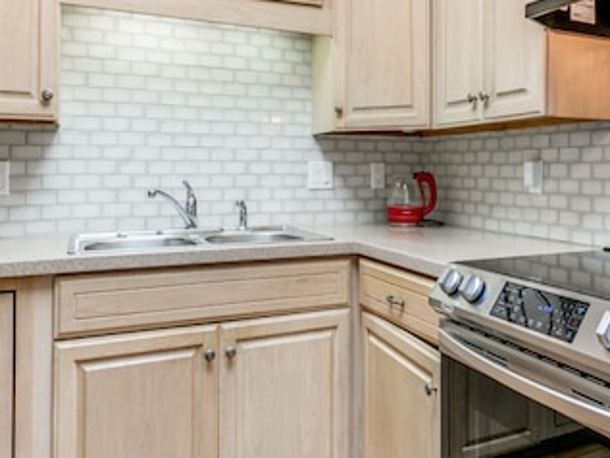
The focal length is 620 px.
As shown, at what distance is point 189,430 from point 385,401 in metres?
0.60

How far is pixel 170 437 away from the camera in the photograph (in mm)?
2038

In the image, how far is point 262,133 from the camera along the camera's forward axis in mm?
2720

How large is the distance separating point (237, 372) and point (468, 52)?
1.29 metres

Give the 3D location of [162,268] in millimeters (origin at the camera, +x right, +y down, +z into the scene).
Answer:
(-409, 107, 1967)

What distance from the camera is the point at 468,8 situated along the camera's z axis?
2.00 m

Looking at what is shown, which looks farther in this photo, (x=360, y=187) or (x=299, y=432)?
(x=360, y=187)

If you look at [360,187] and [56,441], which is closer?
[56,441]

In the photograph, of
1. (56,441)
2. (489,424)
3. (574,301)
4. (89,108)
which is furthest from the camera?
(89,108)

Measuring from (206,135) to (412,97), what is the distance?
89 cm

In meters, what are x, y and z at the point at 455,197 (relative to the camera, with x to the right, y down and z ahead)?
(0.68, -0.14, 2.73)

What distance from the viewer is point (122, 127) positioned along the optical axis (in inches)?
99.5

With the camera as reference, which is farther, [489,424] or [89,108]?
[89,108]

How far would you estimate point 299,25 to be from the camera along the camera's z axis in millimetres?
2433

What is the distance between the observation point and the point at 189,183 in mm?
2622

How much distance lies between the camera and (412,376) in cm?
182

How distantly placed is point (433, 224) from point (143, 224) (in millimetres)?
1218

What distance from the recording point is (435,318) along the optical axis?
1.67 metres

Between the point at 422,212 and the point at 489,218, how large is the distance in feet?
1.07

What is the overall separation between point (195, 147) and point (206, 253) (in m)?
0.78

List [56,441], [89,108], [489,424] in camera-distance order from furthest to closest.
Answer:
[89,108], [56,441], [489,424]

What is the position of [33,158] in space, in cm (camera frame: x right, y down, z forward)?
(-97, -27, 244)

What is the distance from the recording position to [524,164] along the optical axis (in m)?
2.24
